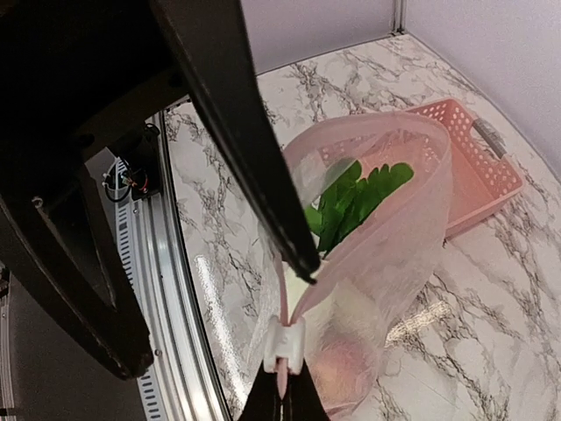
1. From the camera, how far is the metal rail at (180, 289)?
It's 45.6 centimetres away.
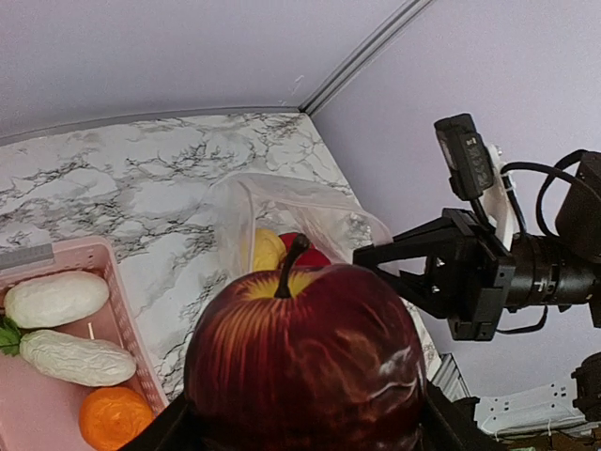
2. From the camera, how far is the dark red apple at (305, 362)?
It's 5.9 centimetres away.
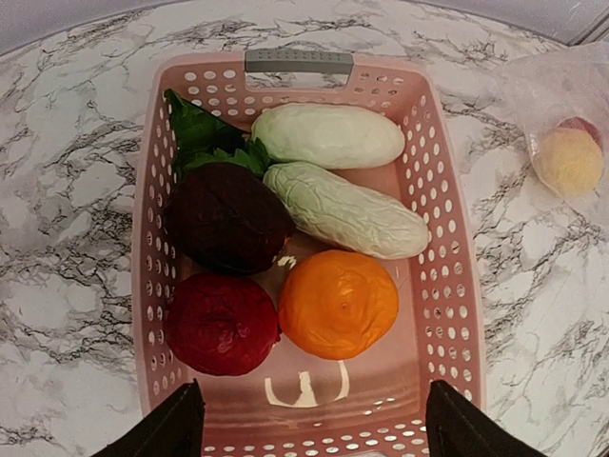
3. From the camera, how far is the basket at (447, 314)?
It's 21.3 centimetres away.
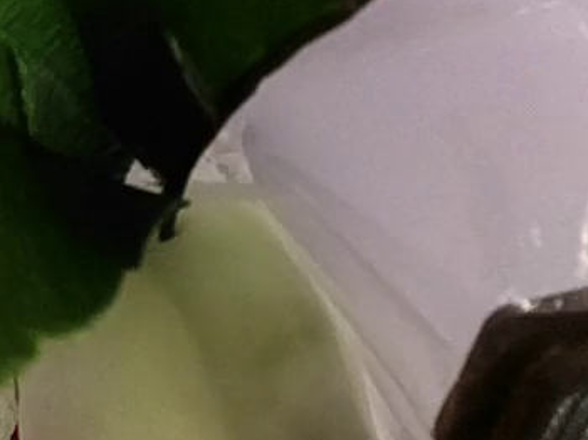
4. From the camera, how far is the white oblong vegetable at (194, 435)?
It's 6.4 centimetres away.
